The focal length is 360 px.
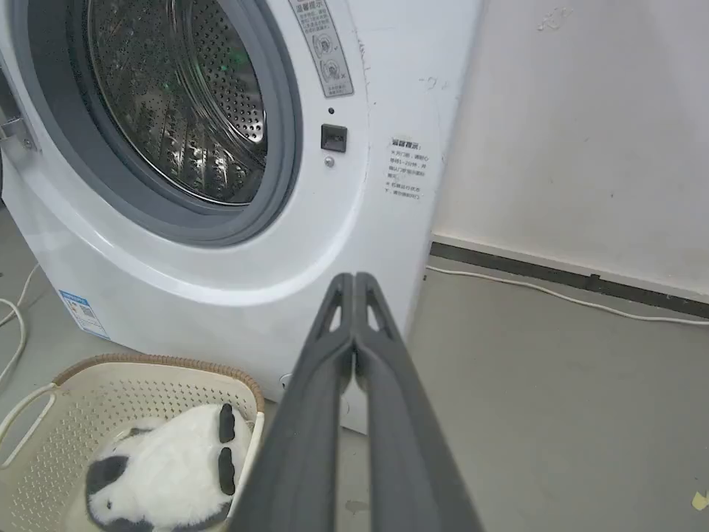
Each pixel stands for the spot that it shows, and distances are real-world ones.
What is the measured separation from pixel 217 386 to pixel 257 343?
0.092 metres

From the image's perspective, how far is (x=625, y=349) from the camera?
0.756m

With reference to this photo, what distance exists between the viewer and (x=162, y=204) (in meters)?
0.480

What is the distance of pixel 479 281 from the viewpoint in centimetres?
90.1

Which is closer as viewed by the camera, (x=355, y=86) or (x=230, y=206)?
(x=355, y=86)

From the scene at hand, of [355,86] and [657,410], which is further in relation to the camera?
[657,410]

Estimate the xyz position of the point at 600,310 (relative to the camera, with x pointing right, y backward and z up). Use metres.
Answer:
(0.566, -0.839, -0.103)

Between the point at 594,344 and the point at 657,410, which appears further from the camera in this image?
the point at 594,344

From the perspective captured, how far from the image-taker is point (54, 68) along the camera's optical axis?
0.387 m

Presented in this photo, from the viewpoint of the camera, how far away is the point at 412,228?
31.6 cm

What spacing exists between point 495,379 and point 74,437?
0.700 metres

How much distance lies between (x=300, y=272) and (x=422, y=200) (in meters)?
0.176

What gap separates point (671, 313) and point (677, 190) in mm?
303

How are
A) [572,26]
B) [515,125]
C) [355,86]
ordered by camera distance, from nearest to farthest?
1. [355,86]
2. [572,26]
3. [515,125]

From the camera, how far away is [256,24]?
271mm

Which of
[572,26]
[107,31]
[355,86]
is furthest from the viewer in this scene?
[572,26]

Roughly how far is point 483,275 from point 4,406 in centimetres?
101.1

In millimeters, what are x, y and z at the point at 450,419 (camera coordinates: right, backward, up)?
(166, -630, -265)

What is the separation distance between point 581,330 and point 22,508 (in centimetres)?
99.1

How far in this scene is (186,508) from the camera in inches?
16.37

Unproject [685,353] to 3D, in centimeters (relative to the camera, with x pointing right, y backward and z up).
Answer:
(69.8, -75.5, -18.5)

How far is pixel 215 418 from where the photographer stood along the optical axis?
482mm

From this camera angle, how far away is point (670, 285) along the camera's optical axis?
808mm
